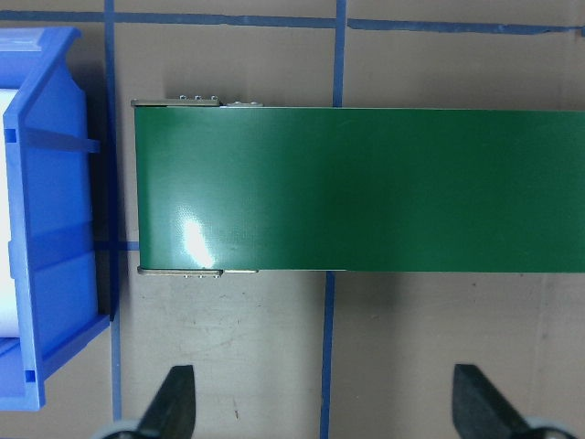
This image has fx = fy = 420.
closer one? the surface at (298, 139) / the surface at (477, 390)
The surface at (477, 390)

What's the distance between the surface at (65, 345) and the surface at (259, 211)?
About 214 millimeters

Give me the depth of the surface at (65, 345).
About 386 millimeters

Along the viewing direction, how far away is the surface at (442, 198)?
About 393 millimeters

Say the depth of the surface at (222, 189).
About 392 millimeters

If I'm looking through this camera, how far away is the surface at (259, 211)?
About 393 millimeters

